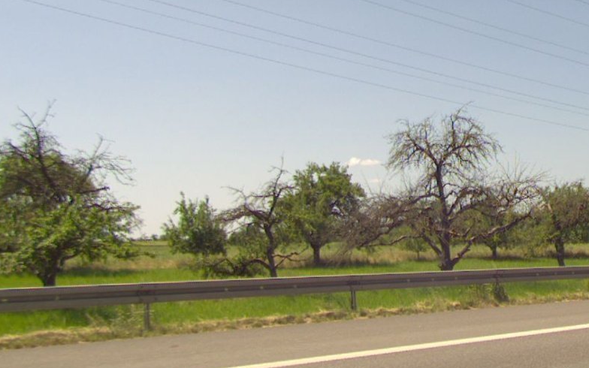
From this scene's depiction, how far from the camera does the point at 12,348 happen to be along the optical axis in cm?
1075

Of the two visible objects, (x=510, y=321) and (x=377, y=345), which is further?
(x=510, y=321)

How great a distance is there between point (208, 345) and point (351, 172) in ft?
168

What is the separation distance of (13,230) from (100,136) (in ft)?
14.6

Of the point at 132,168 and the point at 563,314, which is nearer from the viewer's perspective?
the point at 563,314

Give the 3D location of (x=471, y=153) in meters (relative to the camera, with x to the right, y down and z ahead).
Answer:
(9.35, -1.58, 38.63)

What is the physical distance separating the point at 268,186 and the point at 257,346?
942 inches

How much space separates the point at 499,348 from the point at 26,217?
22.8m

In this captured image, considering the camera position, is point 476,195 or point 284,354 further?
point 476,195

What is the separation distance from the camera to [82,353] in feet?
32.6

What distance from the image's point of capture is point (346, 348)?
31.6 ft

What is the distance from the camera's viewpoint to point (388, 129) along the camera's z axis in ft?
124

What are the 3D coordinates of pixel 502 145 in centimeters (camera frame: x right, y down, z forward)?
(1068, -199, 3723)

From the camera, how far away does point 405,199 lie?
1461 inches

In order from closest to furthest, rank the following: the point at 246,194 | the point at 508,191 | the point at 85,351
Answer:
1. the point at 85,351
2. the point at 246,194
3. the point at 508,191

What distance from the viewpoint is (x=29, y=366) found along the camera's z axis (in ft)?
29.6

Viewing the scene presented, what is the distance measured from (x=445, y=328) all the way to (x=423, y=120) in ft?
90.6

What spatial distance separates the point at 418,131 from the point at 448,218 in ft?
15.1

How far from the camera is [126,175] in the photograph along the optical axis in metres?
28.9

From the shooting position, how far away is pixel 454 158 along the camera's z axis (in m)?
36.5

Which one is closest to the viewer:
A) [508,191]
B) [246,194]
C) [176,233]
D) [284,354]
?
[284,354]

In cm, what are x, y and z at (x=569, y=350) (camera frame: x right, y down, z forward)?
(343, 200, 884)

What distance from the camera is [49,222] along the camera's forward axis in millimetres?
28640
